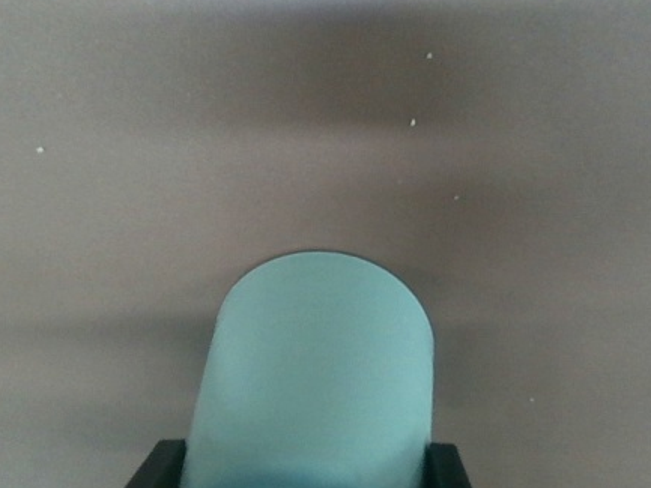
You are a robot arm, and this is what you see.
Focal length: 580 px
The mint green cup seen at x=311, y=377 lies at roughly 14 centimeters from the camera.
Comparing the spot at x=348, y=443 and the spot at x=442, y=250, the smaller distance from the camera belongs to the spot at x=348, y=443.
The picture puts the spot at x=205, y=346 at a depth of 20 centimeters.
